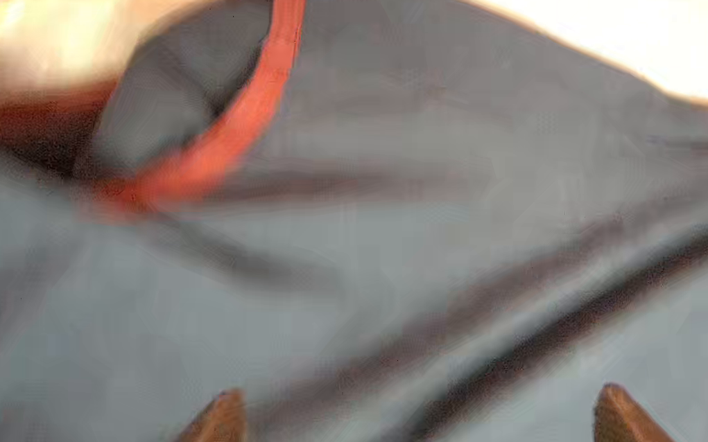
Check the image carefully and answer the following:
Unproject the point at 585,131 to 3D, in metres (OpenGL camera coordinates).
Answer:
(0.168, 0.060, -0.313)

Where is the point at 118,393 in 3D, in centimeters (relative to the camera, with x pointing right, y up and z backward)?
(-10.7, -7.2, -25.2)

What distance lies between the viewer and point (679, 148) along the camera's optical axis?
1.104ft

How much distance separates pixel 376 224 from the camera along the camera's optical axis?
27.8cm

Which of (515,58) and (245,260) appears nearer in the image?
(245,260)

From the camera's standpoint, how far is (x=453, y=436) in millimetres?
296

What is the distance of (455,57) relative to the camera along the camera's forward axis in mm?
285

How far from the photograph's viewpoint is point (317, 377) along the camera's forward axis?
0.275 meters

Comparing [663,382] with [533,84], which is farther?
[663,382]

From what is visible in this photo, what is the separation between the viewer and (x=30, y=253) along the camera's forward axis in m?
0.239

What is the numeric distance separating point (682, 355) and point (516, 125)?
215 mm

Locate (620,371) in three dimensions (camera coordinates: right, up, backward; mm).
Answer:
(192, -100, -327)

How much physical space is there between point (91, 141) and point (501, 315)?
0.246m

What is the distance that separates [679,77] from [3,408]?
18.15 inches

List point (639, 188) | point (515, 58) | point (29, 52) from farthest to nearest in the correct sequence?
point (639, 188)
point (515, 58)
point (29, 52)

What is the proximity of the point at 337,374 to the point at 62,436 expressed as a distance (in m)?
0.125

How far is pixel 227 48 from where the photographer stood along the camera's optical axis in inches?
9.96

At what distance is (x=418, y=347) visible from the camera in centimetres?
28.8

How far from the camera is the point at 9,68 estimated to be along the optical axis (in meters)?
0.233

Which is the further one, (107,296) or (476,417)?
(476,417)

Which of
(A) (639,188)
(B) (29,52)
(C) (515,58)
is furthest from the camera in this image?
(A) (639,188)

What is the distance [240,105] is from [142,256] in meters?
0.083
